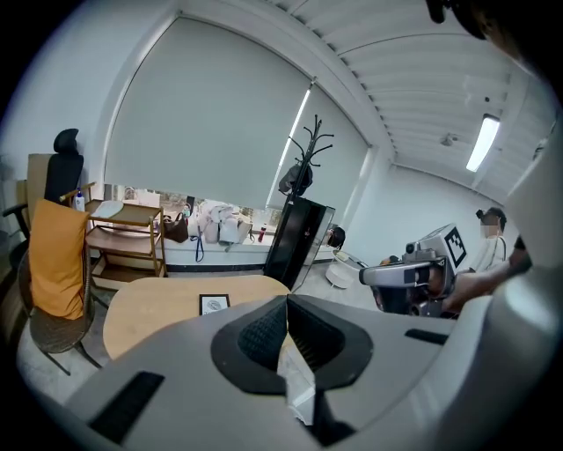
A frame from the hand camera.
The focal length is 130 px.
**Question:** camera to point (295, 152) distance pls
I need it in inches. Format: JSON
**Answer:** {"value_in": 57.8}

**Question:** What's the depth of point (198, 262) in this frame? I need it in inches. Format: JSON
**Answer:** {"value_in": 46.1}

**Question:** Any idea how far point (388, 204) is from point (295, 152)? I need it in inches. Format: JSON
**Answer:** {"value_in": 101.7}

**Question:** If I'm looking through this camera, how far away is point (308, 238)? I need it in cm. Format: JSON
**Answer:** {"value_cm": 120.3}

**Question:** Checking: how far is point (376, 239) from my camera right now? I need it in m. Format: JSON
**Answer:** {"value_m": 2.744}

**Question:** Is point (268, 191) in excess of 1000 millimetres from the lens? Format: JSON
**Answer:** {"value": true}

